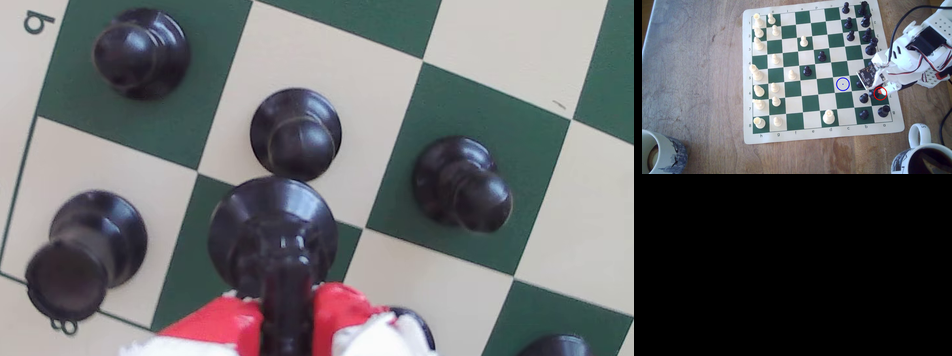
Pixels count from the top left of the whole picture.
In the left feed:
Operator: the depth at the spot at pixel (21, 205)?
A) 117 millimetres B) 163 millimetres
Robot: B)
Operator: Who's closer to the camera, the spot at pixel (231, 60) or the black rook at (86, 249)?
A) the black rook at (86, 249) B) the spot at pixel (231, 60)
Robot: A)
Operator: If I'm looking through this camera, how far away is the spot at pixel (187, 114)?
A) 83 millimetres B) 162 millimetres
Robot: B)
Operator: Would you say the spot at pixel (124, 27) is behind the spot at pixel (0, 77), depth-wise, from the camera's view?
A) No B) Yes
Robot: A)
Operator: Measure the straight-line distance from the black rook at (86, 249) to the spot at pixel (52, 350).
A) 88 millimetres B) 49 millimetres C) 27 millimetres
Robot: B)
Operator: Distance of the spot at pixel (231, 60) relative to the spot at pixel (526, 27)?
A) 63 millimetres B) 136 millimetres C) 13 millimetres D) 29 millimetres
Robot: A)
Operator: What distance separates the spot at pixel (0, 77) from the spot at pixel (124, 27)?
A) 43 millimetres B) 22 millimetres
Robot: A)
